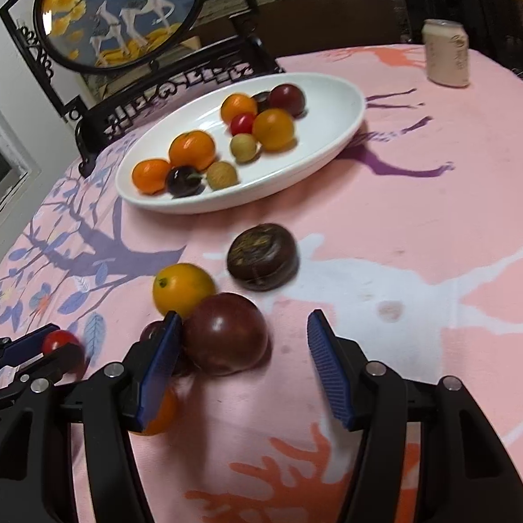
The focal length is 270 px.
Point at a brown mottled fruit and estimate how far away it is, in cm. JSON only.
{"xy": [263, 256], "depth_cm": 14.3}
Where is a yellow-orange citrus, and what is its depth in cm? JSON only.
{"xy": [183, 289], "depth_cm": 13.6}
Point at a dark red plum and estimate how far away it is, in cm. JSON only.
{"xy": [226, 332], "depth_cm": 11.0}
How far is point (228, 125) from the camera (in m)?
0.271
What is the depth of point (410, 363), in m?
0.100
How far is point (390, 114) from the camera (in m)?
0.224
